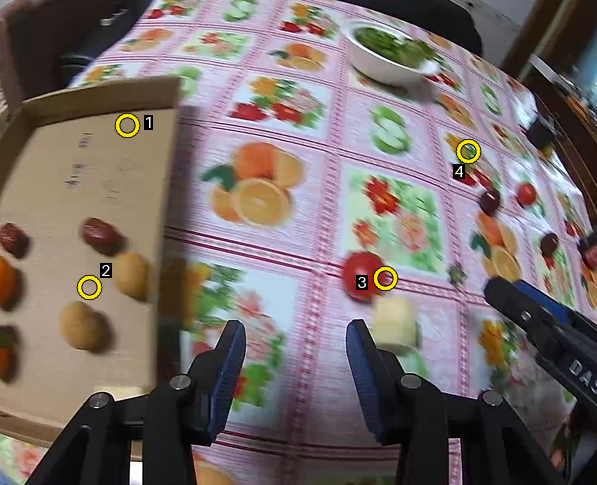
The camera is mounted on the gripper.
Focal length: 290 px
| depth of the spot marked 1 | 22 cm |
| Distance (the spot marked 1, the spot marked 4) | 39 cm |
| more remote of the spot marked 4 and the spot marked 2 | the spot marked 4 |
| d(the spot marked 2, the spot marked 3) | 19 cm |
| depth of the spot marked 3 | 18 cm |
